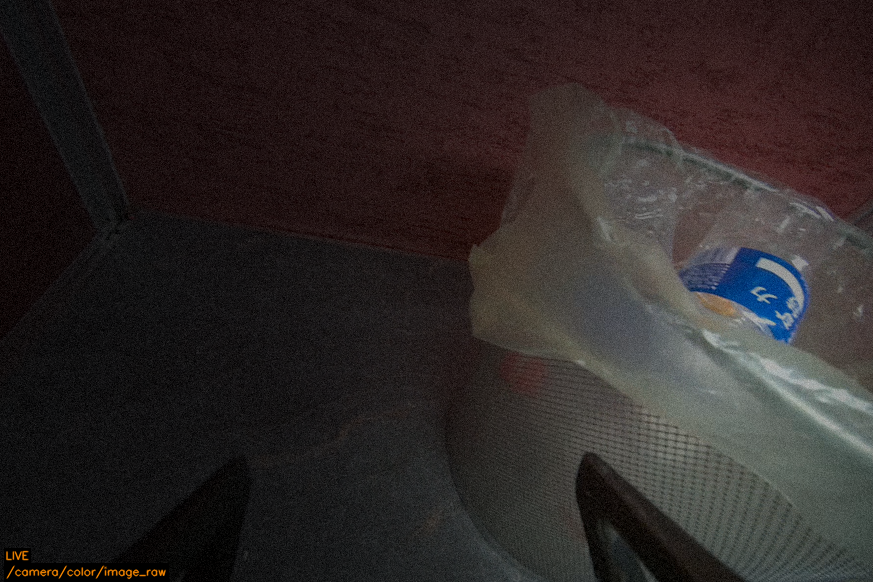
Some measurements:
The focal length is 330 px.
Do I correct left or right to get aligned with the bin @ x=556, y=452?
right
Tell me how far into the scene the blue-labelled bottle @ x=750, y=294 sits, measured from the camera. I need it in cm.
18.7 centimetres
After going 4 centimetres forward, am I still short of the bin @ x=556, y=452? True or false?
true
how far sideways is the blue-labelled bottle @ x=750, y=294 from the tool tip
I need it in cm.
right 19.4 centimetres
